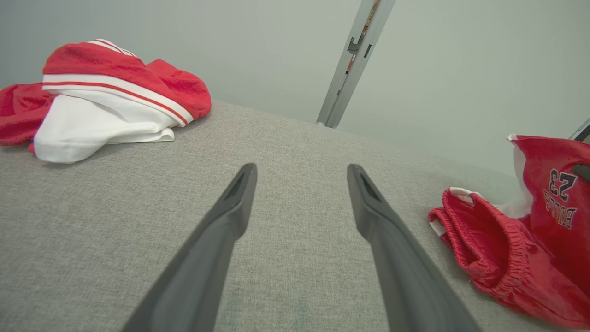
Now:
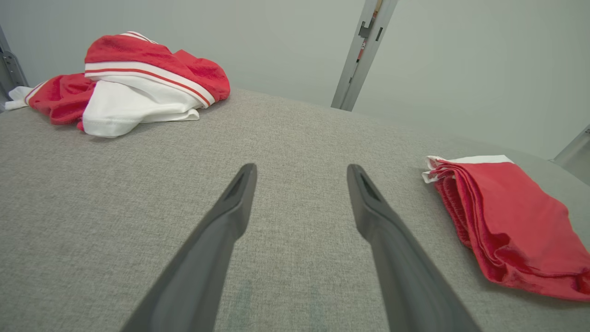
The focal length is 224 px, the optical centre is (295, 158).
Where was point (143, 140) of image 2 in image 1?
[106, 167]
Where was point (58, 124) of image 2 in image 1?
[7, 145]
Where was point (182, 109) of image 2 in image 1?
[155, 129]
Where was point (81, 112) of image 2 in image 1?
[33, 133]
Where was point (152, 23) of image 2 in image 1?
[132, 25]
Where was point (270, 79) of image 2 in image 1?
[256, 89]
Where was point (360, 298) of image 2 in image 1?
out of view
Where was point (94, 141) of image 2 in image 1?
[47, 167]
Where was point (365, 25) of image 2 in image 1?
[354, 41]
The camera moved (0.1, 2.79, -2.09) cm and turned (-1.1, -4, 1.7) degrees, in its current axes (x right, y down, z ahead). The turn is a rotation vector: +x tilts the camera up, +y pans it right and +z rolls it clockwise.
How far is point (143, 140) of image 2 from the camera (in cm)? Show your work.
In image 1: (106, 167)
Lens distortion: too large to triangulate
Estimated depth ≈ 23.7 cm
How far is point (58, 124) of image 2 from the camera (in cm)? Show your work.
In image 1: (7, 145)
Lens distortion: too large to triangulate
Estimated depth ≈ 22.4 cm
